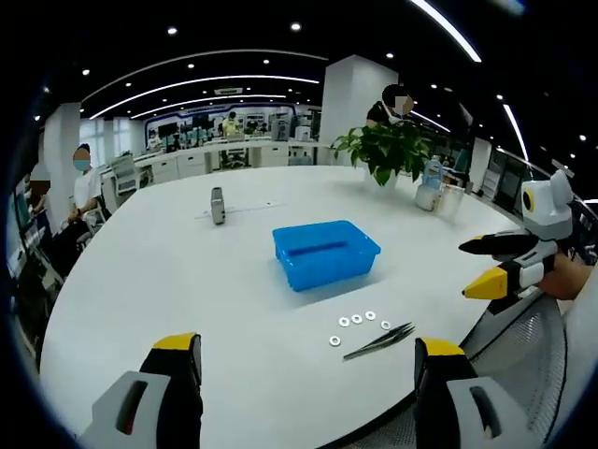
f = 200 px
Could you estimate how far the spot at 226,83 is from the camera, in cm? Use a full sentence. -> In camera coordinates, the spot at 226,83 has a depth of 339.0 cm.
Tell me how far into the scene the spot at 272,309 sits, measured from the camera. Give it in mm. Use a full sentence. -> The spot at 272,309 is at a depth of 276 mm.
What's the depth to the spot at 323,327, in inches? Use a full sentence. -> Looking through the camera, the spot at 323,327 is about 10.0 in away.
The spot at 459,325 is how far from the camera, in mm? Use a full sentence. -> The spot at 459,325 has a depth from the camera of 248 mm.
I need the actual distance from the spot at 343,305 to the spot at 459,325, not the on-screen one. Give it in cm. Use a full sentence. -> The real-world distance between the spot at 343,305 and the spot at 459,325 is approximately 21.8 cm.
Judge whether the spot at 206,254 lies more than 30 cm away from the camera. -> Yes.
